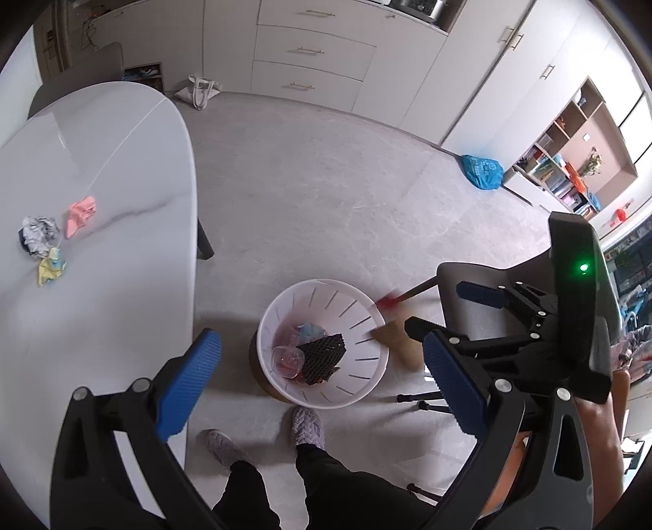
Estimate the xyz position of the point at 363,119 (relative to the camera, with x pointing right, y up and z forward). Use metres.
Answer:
(0.335, 1.156, 1.727)

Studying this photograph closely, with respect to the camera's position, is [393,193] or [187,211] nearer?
[187,211]

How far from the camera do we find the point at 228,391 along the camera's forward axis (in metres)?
0.80

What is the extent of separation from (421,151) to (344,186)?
0.88 metres

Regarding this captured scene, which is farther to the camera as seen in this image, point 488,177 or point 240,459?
point 488,177

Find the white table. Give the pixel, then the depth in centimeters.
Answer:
[122,285], 19.9 centimeters

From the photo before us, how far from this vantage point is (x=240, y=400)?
0.80m

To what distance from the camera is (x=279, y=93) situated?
1541 millimetres

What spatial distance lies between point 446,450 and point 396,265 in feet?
3.21

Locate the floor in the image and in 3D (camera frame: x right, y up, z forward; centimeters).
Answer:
[326, 184], at (2.9, 44.4, 132.3)

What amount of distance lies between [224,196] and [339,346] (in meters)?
0.93

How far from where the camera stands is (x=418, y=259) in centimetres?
124.7

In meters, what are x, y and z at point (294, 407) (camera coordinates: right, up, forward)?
(-0.099, -0.532, 0.828)

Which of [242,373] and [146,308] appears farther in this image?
[242,373]

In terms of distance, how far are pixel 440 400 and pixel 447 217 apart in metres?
1.10

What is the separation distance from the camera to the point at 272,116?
1504 millimetres

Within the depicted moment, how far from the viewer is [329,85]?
144.6cm

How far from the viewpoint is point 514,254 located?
4.984 ft

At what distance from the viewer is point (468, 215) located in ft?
5.03
